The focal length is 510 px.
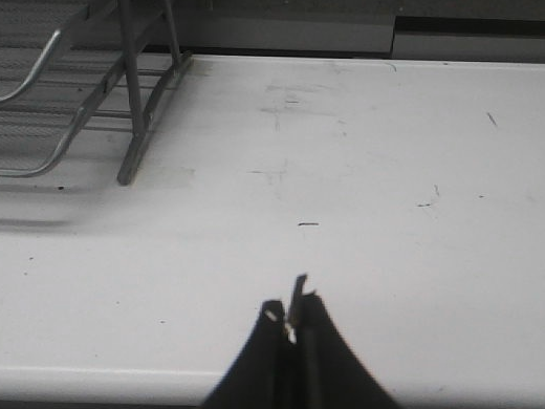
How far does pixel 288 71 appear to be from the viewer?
62.9 centimetres

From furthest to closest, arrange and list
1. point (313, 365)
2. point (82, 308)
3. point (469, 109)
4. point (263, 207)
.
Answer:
point (469, 109)
point (263, 207)
point (82, 308)
point (313, 365)

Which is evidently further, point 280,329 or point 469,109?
point 469,109

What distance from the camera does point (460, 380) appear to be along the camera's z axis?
0.278 m

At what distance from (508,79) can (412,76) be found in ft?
0.379

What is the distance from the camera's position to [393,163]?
1.511 feet

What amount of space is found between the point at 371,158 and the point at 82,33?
25.7cm

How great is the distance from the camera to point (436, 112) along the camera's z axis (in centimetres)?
54.2

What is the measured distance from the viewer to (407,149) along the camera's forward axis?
480 millimetres

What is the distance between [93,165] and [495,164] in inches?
13.94

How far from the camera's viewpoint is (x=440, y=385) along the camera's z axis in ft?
0.905

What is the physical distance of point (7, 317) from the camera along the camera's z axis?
31.1cm

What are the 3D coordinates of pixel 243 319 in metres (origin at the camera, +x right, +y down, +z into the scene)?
(-0.017, 0.069, 0.311)

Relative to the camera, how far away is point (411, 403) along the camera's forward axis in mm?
272

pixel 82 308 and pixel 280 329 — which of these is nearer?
pixel 280 329

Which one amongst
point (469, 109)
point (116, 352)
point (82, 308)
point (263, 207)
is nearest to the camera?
point (116, 352)

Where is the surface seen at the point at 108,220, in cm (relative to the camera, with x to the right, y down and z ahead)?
(-12.2, 1.2, 38.8)

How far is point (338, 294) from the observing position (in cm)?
32.8

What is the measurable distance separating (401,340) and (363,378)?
0.232 m

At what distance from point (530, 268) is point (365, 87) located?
31.2cm

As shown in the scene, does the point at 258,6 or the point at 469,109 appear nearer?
the point at 469,109

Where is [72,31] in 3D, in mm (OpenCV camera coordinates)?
(-136, -118, 357)

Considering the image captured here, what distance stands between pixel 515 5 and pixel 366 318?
1.575 ft
